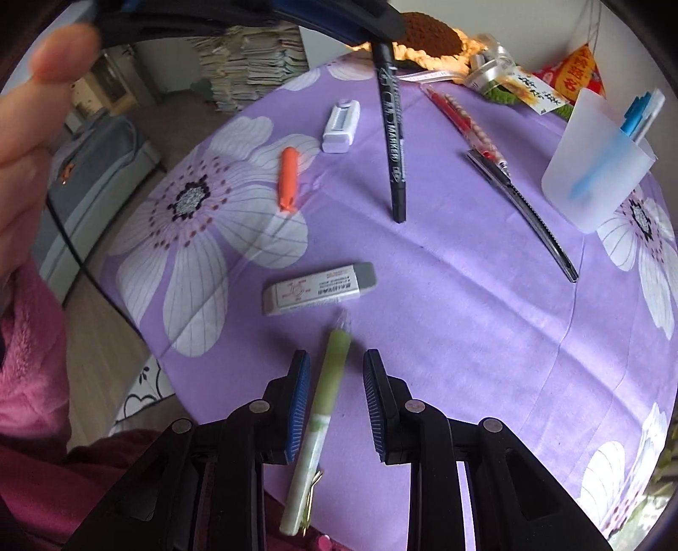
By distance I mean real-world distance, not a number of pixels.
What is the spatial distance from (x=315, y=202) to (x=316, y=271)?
53mm

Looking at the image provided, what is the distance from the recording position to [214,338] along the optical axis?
14.6cm

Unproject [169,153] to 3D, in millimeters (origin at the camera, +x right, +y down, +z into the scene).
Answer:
(-1039, -847, 1215)

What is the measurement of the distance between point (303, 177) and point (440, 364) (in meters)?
0.157

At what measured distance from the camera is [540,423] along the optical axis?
9.7 cm

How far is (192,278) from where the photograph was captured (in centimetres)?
16.5

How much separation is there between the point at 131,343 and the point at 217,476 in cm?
107.5

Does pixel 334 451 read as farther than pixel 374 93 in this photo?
No

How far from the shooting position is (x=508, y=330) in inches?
4.75

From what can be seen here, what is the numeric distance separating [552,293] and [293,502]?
191 mm

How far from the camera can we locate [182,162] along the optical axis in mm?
228

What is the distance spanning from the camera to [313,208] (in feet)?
0.556

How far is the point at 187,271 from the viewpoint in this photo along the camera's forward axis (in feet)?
0.551

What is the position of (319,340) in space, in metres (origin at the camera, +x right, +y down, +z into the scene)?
(-0.009, 0.027, 0.136)

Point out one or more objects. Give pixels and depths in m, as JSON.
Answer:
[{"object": "purple flowered cloth", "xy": [466, 305], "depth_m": 0.130}, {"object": "grey-ended white eraser", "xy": [318, 290], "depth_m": 0.137}, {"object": "pale green pen", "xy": [326, 407], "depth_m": 0.120}, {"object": "small orange cap", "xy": [288, 178], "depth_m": 0.175}]

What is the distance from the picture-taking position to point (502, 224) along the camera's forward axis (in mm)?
145

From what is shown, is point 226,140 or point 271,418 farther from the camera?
point 226,140

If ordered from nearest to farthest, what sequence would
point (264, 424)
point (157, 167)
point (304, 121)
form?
point (264, 424) < point (304, 121) < point (157, 167)
